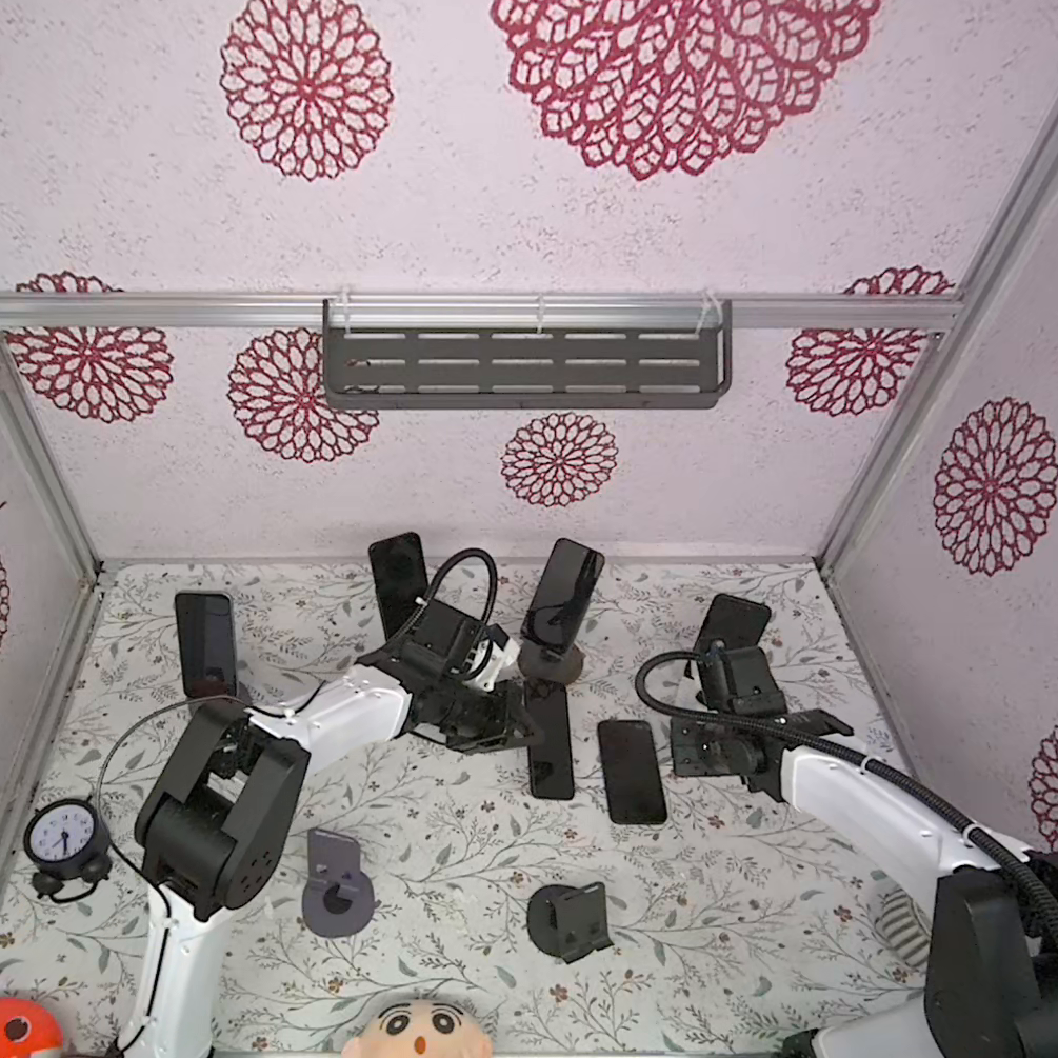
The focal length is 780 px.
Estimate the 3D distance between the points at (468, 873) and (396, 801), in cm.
12.8
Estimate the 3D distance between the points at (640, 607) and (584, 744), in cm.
26.9
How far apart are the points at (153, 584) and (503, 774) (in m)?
0.63
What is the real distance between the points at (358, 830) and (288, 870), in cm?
9.4
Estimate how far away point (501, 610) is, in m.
1.18
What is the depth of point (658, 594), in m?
1.21
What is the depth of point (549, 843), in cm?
94.2
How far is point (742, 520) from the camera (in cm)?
124.6
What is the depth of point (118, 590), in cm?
121.1
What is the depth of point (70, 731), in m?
1.05
